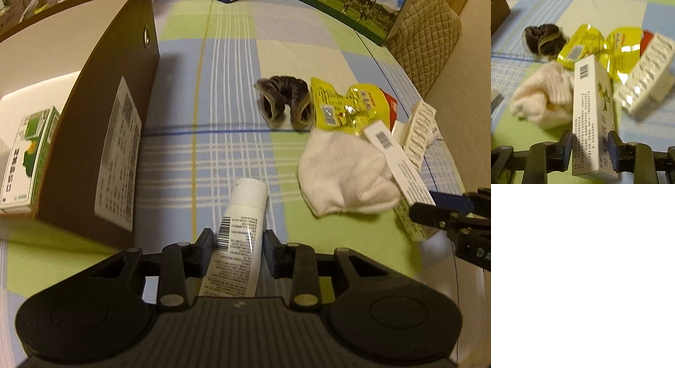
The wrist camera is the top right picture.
- the white sock at (543, 96) depth estimate: 7 inches
- measured depth of the brown scrunchie at (545, 41): 10 inches
- viewer distance to the long white carton at (592, 111): 6 inches
- line length pixel (577, 51) to the brown scrunchie at (545, 41): 2 inches
- straight-line distance pixel (523, 99) to the yellow packet at (603, 49): 5 inches
